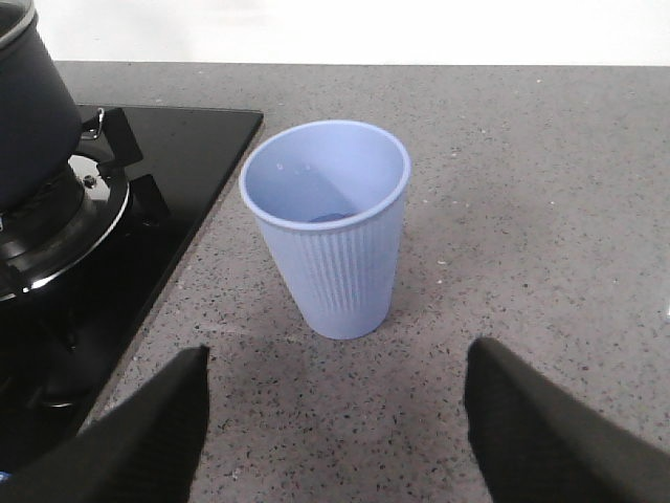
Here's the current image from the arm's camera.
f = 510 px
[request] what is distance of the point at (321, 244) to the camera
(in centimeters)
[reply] 22.6
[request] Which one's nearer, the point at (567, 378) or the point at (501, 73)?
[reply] point at (567, 378)
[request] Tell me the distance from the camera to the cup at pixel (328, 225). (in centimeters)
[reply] 21.8
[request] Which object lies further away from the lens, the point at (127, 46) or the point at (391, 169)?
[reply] point at (127, 46)
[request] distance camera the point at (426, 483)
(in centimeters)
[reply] 24.2
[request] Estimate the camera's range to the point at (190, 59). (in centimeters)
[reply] 58.4
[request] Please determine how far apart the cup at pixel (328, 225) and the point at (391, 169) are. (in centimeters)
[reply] 5.9
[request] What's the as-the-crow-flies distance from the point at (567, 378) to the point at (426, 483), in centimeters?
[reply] 9.3
